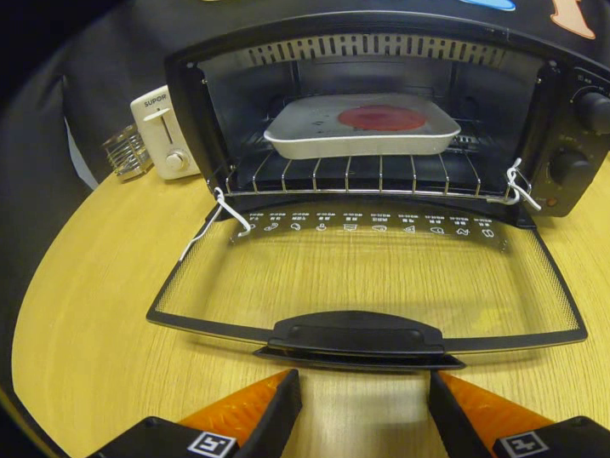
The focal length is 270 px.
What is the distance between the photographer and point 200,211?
0.282 metres

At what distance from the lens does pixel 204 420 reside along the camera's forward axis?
0.264 feet

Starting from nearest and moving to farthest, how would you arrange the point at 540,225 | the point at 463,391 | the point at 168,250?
the point at 463,391
the point at 540,225
the point at 168,250

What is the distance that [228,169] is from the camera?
0.226m

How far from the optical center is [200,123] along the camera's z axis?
0.192m

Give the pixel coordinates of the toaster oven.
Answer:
(396, 114)

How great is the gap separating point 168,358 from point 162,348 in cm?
1.1

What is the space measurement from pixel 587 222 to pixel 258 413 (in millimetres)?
332

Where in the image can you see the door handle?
[356,336]

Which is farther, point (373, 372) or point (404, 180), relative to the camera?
point (404, 180)

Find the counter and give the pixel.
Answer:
[74,336]

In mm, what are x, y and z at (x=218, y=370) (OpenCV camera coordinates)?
(-63, 101, 150)

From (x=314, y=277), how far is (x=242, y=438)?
0.425ft

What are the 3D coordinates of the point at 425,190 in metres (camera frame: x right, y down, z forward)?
(0.089, -0.036, 0.191)

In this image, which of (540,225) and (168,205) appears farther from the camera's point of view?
(168,205)

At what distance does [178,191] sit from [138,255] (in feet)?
0.370

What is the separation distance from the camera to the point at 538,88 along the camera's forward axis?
0.333 feet

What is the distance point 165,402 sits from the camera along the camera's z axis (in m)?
0.134

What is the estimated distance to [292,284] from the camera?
0.184m

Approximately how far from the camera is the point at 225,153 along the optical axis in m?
0.220
